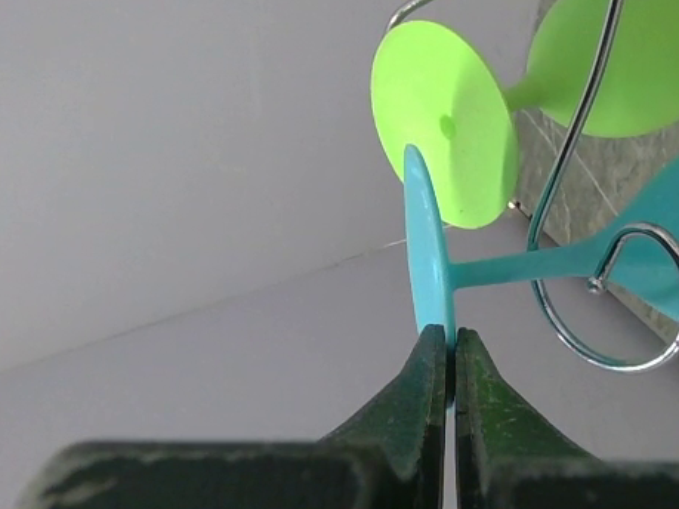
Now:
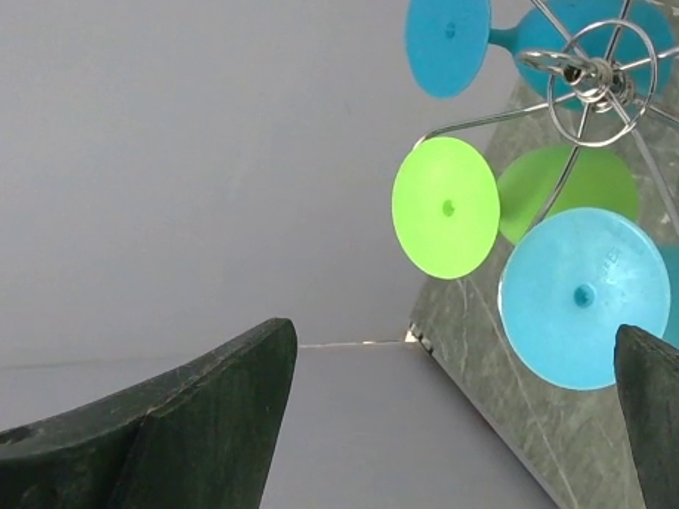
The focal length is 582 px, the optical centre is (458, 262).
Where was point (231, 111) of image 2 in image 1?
[215, 14]
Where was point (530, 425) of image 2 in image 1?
hidden
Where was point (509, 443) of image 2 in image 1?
[634, 311]
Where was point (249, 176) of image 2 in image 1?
[266, 84]
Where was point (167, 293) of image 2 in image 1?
[230, 231]
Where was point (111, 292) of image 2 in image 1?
[172, 245]
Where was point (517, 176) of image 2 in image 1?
[557, 31]
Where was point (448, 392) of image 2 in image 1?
hidden
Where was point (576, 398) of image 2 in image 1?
out of view
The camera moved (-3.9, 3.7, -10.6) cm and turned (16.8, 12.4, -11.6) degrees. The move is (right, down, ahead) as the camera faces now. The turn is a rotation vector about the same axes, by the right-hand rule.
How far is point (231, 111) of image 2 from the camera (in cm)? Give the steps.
Match in image 1: (215, 14)
Lens distortion: small
Corrected for the turn = (215, 14) rotated by (-16.8, -12.4, 11.6) degrees = (124, 126)
Disparity in x = 124 − 231 = -107 px
Pixels from centre = 124 − 458 = -334 px
Depth = (focal length × move right − pixels from centre × move ahead) ÷ disparity = (582 × (-3.9) − (-334) × (-10.6)) ÷ (-107) = (-2269.8 − 3540.4) ÷ (-107) = -5810.2 ÷ (-107) = 54.3 cm
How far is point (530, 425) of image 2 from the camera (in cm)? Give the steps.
Match in image 1: hidden, so can't triangulate
Depth by eye ≈ 68.4 cm
